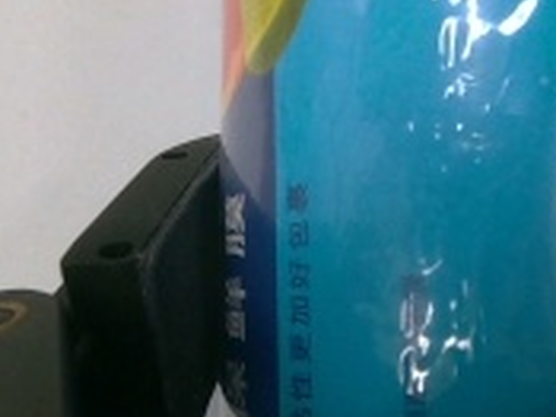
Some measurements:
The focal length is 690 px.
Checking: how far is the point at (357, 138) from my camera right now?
That's 7.3cm.

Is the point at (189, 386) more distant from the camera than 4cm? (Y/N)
Y.

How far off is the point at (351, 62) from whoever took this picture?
Depth: 7.3cm.

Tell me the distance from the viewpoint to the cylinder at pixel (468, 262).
6.9cm from the camera.

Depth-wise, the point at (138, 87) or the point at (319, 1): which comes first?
That would be the point at (319, 1).

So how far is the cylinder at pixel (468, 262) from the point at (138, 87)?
Looks like 8.1cm.

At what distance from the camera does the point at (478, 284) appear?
Depth: 6.9cm.

